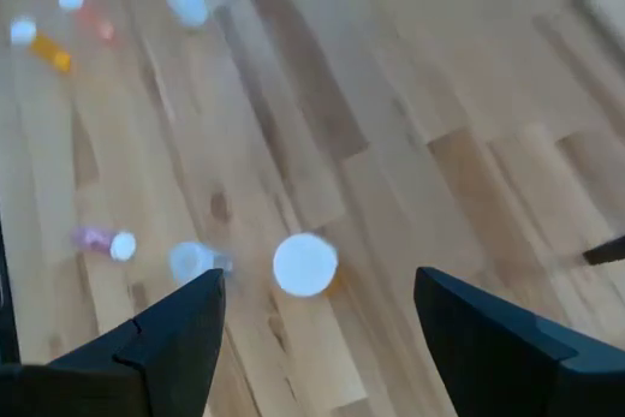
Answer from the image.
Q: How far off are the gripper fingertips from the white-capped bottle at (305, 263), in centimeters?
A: 17.0cm.
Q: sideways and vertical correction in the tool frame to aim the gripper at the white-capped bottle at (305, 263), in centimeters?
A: Right 0.1cm, down 7.4cm.
